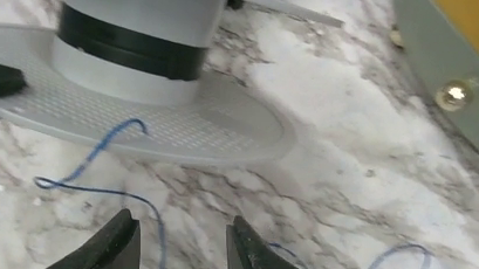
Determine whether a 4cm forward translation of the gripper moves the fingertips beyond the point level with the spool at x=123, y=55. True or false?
false
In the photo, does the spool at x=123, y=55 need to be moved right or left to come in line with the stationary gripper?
right
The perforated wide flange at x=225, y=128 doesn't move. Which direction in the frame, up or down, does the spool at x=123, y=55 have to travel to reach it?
down
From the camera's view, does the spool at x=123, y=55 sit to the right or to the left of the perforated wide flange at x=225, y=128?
left
